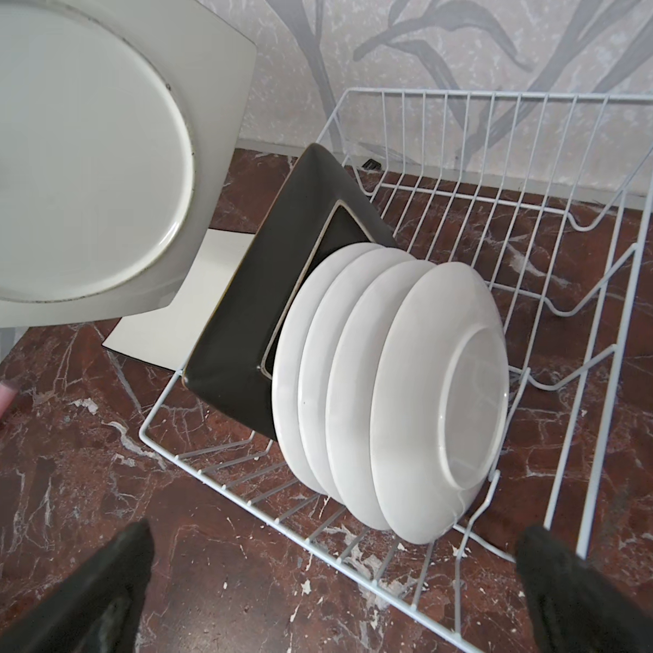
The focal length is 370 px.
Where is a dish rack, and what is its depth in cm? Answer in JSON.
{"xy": [489, 173], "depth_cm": 51.2}
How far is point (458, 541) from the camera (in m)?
0.33
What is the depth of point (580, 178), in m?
0.46
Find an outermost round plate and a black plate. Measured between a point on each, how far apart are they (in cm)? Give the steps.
Outermost round plate: pixel (442, 379), depth ≈ 23.5 cm
Black plate: pixel (322, 216), depth ≈ 27.1 cm
Difference in the image plane ≈ 13.3 cm
Depth difference = 27.1 - 23.5 = 3.6 cm
Straight-line distance = √(difference in the image plane² + depth difference²) = √(13.3² + 3.6²) = 13.8 cm
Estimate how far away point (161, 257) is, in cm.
24.4
